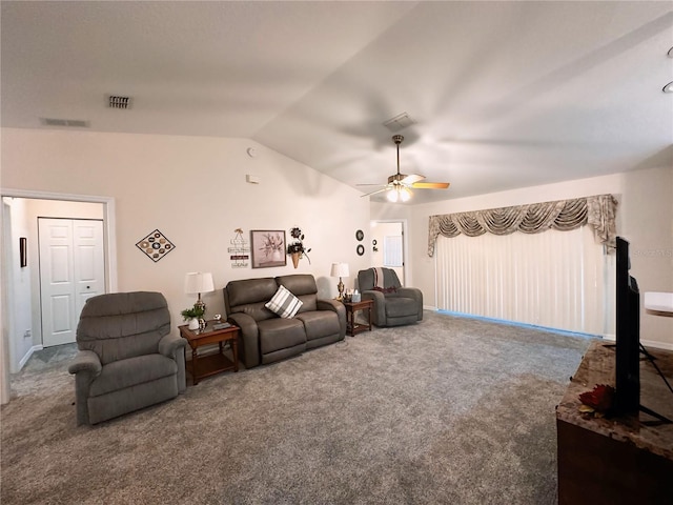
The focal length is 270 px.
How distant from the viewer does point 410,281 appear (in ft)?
21.1

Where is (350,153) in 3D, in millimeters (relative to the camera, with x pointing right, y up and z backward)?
(211, 1477, -4074)

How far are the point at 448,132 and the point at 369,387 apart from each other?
2.97 m

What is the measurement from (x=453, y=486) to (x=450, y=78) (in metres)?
2.98

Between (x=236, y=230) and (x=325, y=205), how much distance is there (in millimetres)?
1749

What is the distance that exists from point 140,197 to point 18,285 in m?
1.88

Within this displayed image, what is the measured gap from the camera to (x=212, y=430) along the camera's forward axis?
2.12m

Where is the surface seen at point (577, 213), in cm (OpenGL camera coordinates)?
(355, 58, -404)

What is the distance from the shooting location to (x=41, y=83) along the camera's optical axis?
2133 mm

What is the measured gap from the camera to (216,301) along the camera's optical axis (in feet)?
12.7

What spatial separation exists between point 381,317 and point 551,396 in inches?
99.6

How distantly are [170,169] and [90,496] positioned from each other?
127 inches

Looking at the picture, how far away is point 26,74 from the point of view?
6.56ft

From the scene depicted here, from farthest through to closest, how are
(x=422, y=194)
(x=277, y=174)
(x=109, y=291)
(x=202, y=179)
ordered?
(x=422, y=194) > (x=277, y=174) > (x=202, y=179) > (x=109, y=291)

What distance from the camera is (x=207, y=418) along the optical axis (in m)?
2.29

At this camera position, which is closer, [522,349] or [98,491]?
[98,491]

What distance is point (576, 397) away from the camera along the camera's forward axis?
1301mm

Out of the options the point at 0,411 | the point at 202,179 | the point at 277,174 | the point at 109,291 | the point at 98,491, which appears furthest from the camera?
the point at 277,174

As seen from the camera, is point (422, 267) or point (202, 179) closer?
point (202, 179)

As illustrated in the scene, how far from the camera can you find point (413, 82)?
248 centimetres

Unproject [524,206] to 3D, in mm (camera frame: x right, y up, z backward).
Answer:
(3129, 763, -4570)

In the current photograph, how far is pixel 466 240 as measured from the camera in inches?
215

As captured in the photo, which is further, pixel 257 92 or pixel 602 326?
pixel 602 326
